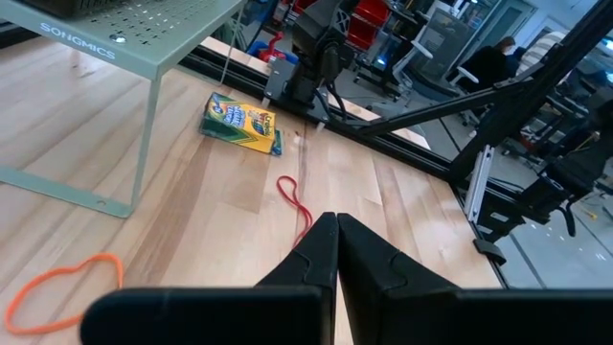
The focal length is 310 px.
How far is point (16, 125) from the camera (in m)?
0.30
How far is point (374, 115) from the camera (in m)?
0.74
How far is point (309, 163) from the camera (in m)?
0.47
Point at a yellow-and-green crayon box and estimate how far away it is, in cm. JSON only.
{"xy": [237, 123], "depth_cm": 42.3}
